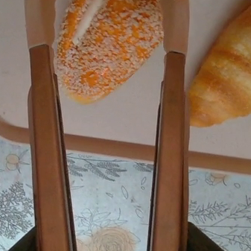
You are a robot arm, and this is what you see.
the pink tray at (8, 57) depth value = 22 cm
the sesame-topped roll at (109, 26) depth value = 18 cm
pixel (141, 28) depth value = 18 cm
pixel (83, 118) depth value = 24 cm
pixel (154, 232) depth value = 8 cm
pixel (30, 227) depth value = 26 cm
